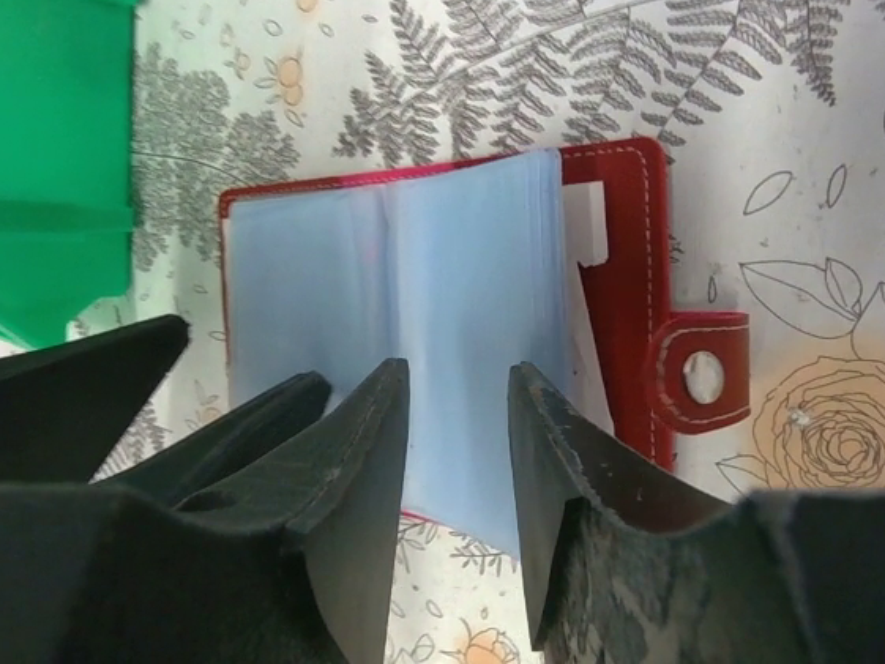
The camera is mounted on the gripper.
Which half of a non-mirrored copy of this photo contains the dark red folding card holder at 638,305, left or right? Right
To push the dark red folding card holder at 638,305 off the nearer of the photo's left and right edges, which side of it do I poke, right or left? Left
